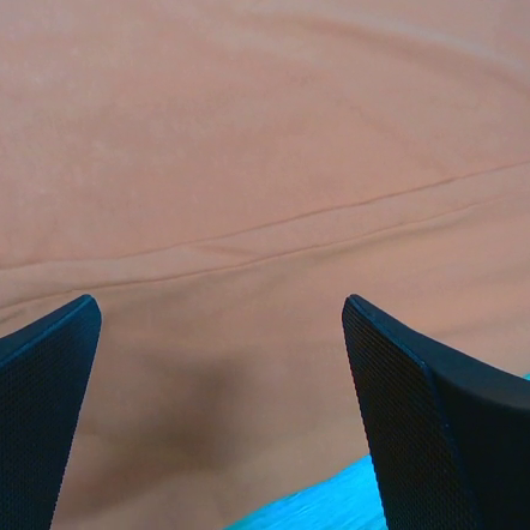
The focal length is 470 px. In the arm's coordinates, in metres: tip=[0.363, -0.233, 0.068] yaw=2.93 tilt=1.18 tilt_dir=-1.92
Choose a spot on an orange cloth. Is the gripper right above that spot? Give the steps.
Orange cloth: pixel (239, 145)
Spot straight below the gripper: (185, 326)
Offset right in the image ≈ 0.023 m
Offset up in the image ≈ 0.087 m
Image right, in the arm's axes = (cos(yaw), sin(yaw)) = (cos(2.93), sin(2.93)) = (-0.978, 0.210)
Image up, in the arm's axes = (-sin(yaw), cos(yaw)) = (-0.210, -0.978)
Move = offset right × image right + offset up × image up = 0.023 × (-0.978, 0.210) + 0.087 × (-0.210, -0.978) = (-0.041, -0.080) m
Target = tip + move = (0.363, -0.233) + (-0.041, -0.080) = (0.322, -0.313) m
Length of the move = √((-0.041)² + (-0.080)²) = 0.090 m
Lined up (within 0.02 m)? 0.090 ≥ 0.02, so no
